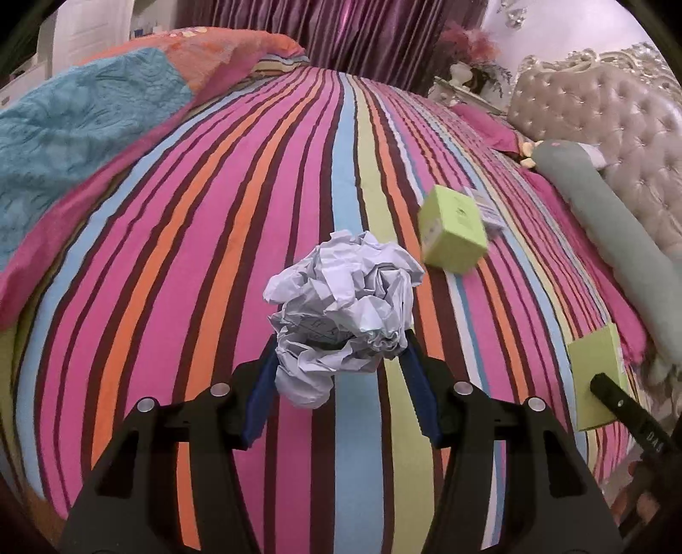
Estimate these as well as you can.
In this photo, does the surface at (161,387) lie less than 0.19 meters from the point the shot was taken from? Yep
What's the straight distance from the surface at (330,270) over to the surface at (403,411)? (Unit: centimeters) ~12.6 centimeters
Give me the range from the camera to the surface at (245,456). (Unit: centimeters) ~12.1 centimeters
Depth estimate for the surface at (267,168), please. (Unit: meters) ~0.293 meters
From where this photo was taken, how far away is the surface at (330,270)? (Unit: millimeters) ~94 millimeters
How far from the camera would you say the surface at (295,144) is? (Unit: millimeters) ~345 millimeters
